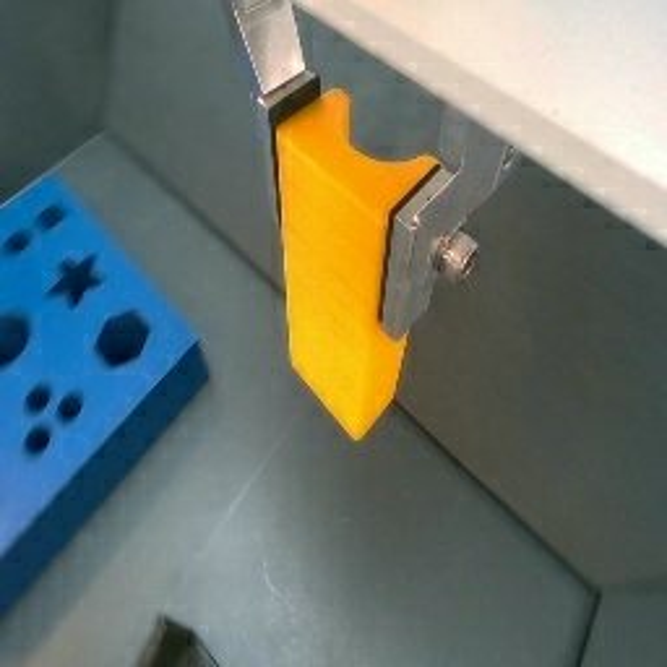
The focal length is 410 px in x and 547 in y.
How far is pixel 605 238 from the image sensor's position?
280 mm

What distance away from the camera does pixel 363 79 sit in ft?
1.152

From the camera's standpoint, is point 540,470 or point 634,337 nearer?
point 634,337

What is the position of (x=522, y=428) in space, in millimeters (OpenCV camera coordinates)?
(153, 56, 315)

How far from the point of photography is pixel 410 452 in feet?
1.154

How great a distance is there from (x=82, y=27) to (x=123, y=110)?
0.243 feet

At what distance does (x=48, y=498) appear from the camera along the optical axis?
0.277 m

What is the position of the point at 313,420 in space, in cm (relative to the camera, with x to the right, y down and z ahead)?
(-1.0, 5.8, 36.1)

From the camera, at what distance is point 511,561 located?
0.317 m

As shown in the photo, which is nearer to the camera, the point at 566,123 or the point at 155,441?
the point at 566,123

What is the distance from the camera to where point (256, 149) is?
408 mm

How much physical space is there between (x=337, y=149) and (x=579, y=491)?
0.945 ft

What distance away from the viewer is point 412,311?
12.7cm

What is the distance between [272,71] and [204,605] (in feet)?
0.930

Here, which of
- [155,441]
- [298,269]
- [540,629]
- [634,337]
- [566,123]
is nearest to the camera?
[566,123]

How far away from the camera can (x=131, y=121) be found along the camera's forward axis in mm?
488

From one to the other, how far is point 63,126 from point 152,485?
1.174 feet

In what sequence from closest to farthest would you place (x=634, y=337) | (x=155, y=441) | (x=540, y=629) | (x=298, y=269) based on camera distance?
(x=298, y=269), (x=634, y=337), (x=540, y=629), (x=155, y=441)

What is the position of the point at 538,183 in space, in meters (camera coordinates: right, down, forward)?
(0.156, -0.083, 0.296)

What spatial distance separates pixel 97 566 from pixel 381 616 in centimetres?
21.6

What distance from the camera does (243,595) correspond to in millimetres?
301

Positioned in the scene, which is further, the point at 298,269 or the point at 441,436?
the point at 441,436

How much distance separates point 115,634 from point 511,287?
0.349 meters
